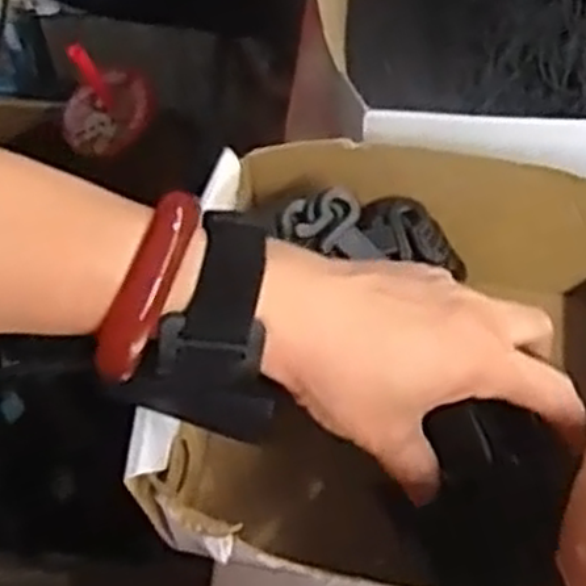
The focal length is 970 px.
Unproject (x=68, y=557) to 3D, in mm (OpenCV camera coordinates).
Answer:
(-160, 190, 707)

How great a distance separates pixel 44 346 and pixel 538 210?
1.413 ft

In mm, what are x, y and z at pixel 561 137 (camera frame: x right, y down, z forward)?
(133, -77, 474)

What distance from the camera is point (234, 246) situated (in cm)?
33.8

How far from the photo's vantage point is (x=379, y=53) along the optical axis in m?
0.568

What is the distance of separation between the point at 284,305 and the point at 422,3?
0.964ft

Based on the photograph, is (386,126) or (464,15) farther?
(464,15)

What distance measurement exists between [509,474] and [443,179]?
0.146 meters

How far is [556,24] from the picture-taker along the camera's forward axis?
1.736 feet

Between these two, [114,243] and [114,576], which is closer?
[114,243]

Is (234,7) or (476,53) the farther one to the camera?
(234,7)

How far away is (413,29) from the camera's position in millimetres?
560

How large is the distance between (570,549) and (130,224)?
0.179m

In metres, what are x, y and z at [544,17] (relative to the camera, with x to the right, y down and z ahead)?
(0.139, -0.152, 0.529)

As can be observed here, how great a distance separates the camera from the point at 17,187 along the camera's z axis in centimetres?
31.1

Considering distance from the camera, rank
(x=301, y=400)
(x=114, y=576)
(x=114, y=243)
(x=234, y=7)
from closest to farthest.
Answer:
(x=114, y=243) < (x=301, y=400) < (x=114, y=576) < (x=234, y=7)

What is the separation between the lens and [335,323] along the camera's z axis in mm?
339

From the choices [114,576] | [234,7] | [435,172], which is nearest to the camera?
[435,172]

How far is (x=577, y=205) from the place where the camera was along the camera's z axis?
18.39 inches

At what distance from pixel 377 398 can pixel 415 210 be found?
0.530 ft

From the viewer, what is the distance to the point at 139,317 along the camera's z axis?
328mm

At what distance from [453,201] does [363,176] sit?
4.8cm

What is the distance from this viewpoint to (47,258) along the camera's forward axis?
0.313 meters
